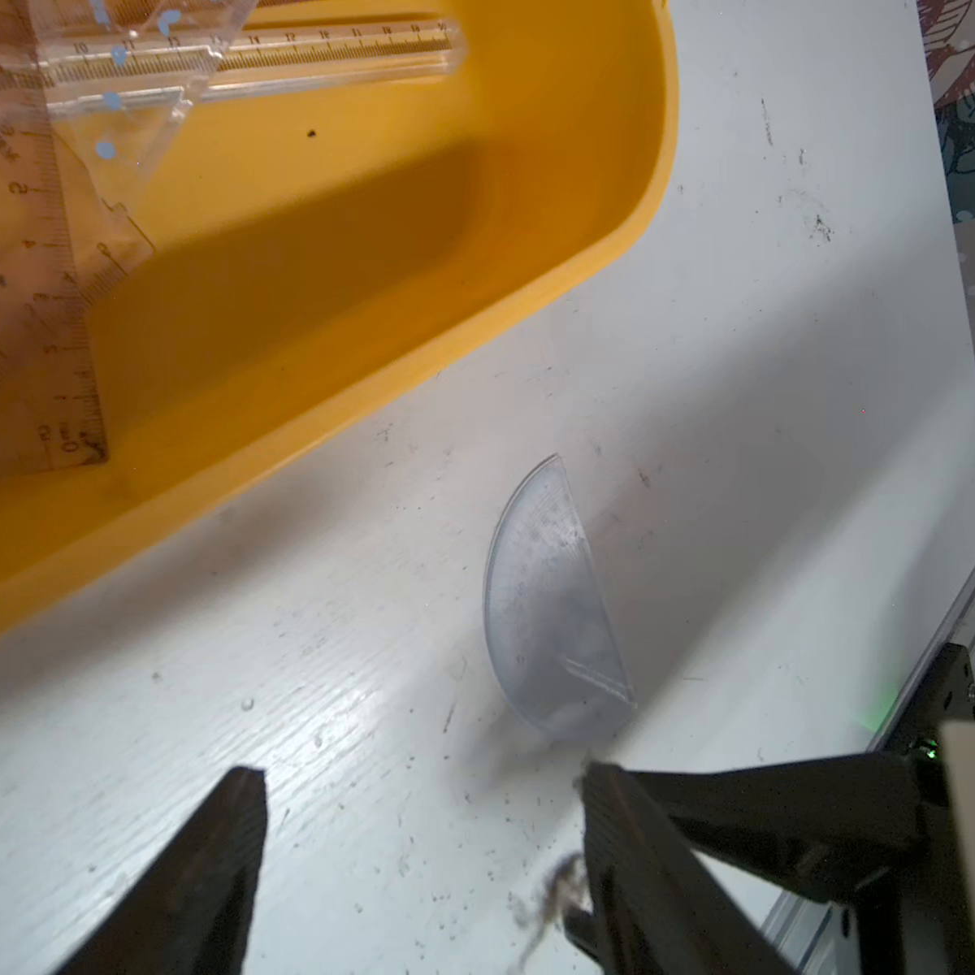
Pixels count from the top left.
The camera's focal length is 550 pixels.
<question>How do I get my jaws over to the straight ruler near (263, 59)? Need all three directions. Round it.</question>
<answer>2 inches to the left, then 5 inches up, then 4 inches forward</answer>
